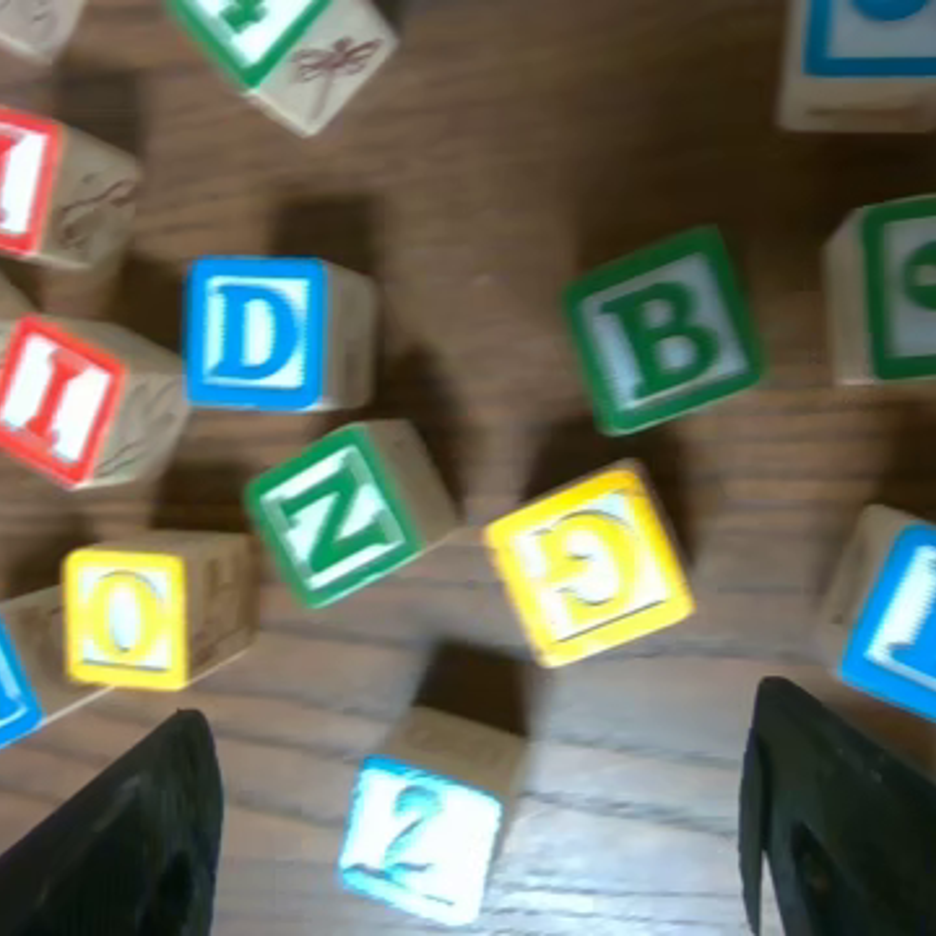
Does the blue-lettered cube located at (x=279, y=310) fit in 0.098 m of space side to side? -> Yes.
